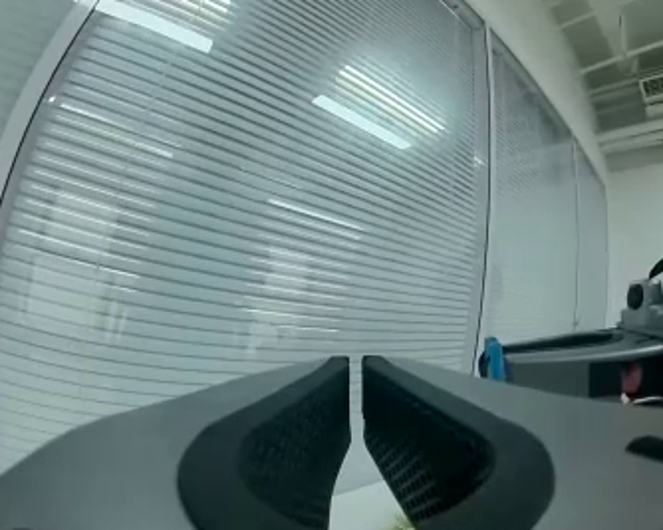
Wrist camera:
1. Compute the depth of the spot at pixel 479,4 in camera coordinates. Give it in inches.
~33.8 inches
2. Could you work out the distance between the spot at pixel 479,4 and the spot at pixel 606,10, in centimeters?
~155.6 centimeters
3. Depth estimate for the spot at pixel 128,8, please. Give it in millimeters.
~339 millimeters
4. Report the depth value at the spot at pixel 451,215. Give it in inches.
~30.0 inches
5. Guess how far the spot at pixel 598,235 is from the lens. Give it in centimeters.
~175.5 centimeters
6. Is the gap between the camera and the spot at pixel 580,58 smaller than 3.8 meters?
Yes
